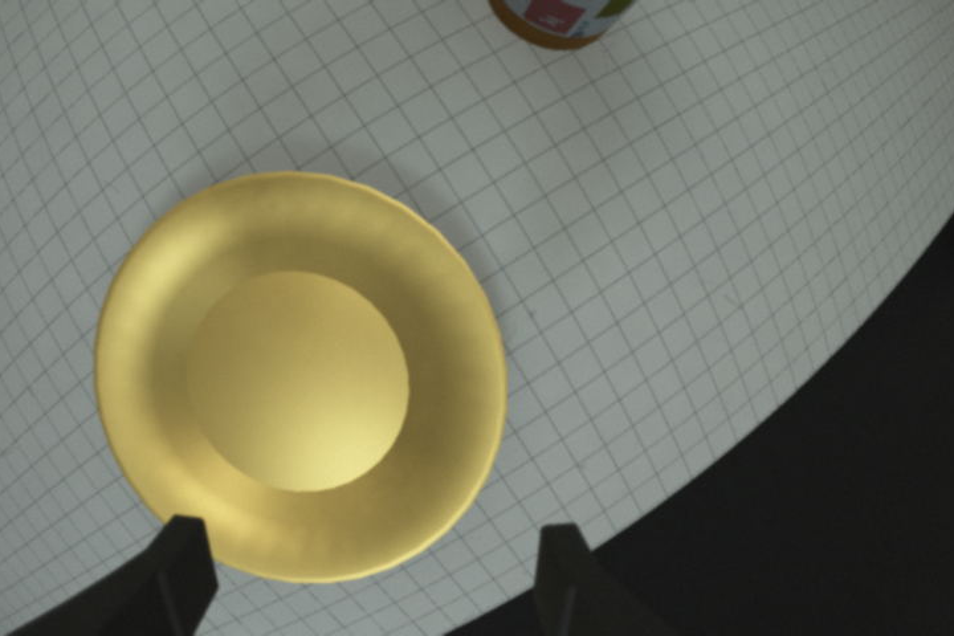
aim check on the plate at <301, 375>, tolerance 20 mm
Write 1 for yes and 0 for no. 0
aim check on the surface at <380, 531>, tolerance 20 mm
Write 1 for yes and 0 for no. 0
Does the hand have to go higher or lower in its camera image to point at the surface at <74, 286>? up
